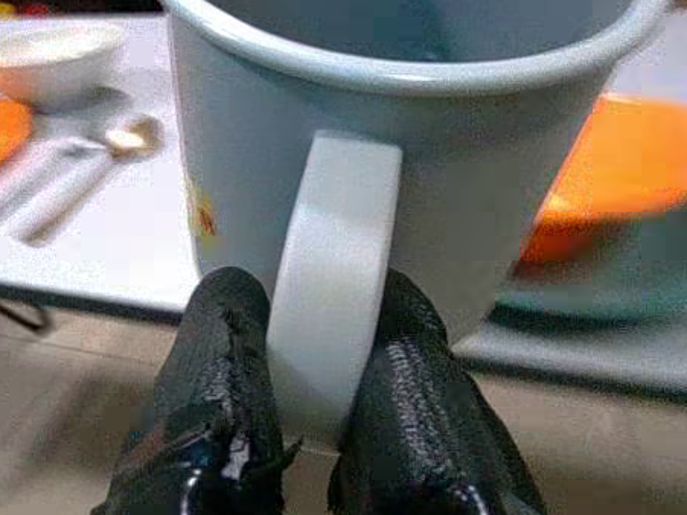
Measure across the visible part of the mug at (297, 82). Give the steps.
True size ≈ 7.9 cm
Edge pixels: (160, 1), (531, 221)
Apparent size = √((531 − 160)² + (221 − 1)²) = 431 px
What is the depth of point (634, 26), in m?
0.085
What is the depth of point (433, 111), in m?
0.081
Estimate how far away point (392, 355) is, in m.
0.068
